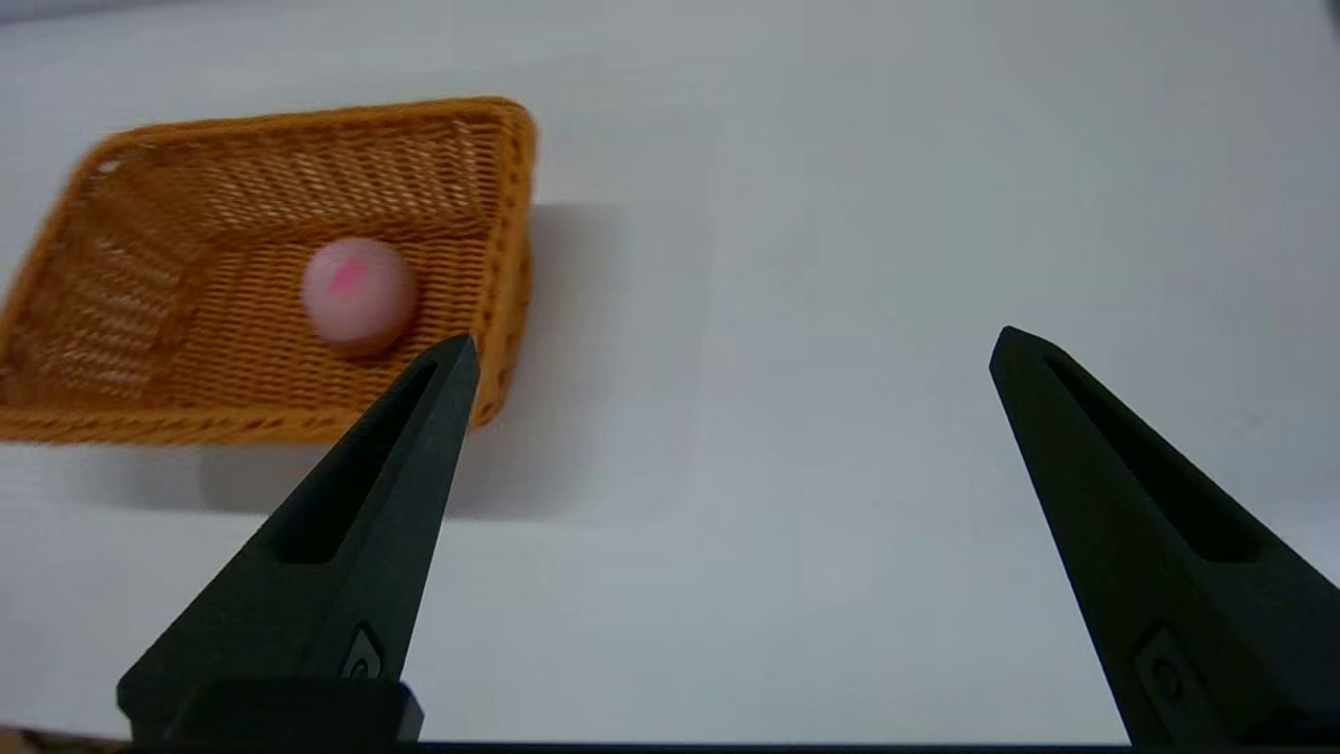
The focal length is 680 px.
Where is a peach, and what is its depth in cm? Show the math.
Pixel: (359, 292)
Edges: (322, 247), (393, 342)
Apparent size = √((393 − 322)² + (342 − 247)²) = 119 px
True size ≈ 6.4 cm
Depth = focal length × true size / apparent size = 680 × 6.4 / 119 = 36.6 cm
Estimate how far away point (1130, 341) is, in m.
0.324
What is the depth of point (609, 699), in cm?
29.9
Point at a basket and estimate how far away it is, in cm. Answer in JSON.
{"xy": [262, 273], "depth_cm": 44.4}
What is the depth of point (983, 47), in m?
0.418
